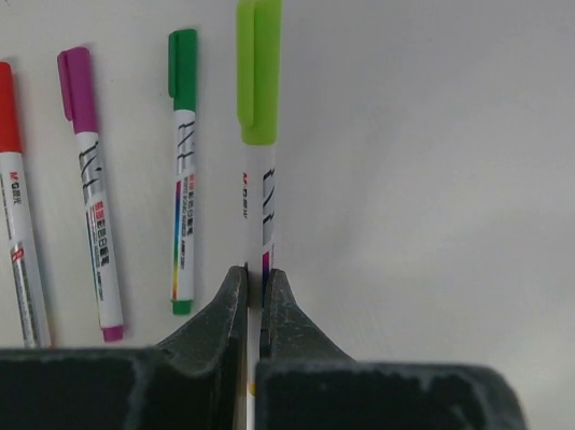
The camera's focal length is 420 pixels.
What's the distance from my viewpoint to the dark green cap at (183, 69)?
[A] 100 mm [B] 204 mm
B
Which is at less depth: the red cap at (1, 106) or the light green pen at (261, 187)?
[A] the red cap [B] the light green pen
B
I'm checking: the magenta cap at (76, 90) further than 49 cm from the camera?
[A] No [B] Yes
A
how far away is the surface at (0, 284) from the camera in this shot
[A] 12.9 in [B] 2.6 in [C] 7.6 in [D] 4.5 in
C
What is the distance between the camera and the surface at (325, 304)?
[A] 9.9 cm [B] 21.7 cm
B
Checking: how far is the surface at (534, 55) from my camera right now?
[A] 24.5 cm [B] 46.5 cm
A
